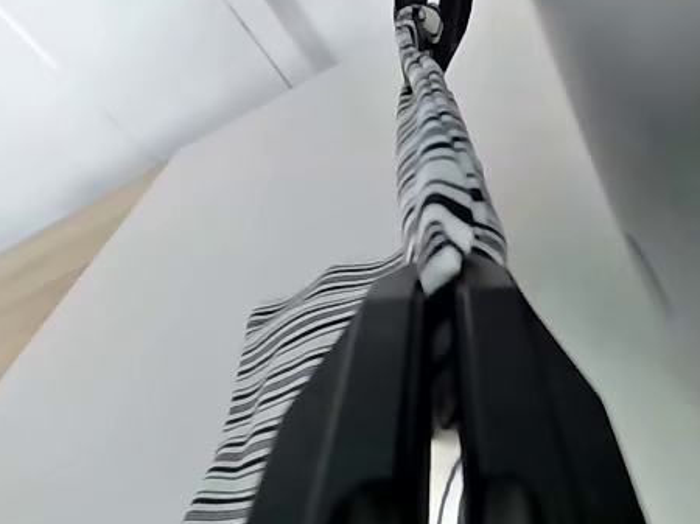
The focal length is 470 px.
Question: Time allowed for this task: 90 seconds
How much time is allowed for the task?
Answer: The task is allowed 90 seconds.

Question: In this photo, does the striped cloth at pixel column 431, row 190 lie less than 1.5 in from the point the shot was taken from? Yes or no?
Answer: No

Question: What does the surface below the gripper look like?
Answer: It is a plain, smooth white surface.

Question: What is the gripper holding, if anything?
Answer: A striped cloth

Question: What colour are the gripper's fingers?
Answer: Black

